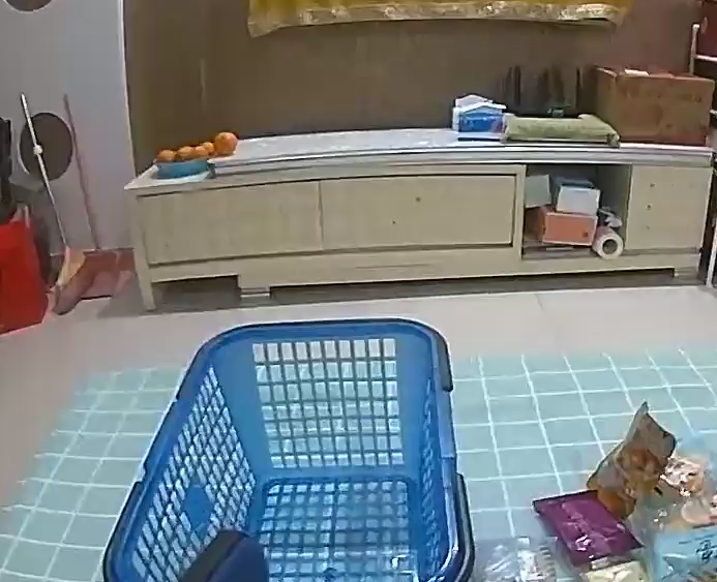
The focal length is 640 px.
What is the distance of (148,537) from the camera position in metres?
0.313

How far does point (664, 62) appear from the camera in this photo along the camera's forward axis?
1834 millimetres

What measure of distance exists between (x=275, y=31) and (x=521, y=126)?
0.837 m

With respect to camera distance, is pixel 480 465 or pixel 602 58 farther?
pixel 602 58

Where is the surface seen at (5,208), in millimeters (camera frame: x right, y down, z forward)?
(-1156, -279, 1806)

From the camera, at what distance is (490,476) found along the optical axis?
0.486m

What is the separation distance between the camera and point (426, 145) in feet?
5.625

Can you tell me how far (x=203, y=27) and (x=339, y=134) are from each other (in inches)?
23.33

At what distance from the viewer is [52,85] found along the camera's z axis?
191.7 cm

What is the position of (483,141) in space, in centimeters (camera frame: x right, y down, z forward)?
(33.3, -41.9, 170.7)

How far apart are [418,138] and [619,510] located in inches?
59.41

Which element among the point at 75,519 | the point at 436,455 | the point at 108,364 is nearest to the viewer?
the point at 436,455

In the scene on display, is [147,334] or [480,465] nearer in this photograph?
[480,465]

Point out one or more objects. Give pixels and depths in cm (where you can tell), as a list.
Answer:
- TV cabinet (418, 214): 174.0 cm
- empty blue mesh basket (303, 470)
- small clear-wrapped snack (515, 578)

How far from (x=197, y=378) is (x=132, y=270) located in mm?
1873

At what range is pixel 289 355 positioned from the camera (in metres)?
0.479

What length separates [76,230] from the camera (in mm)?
2113

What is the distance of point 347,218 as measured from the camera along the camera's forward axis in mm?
1752
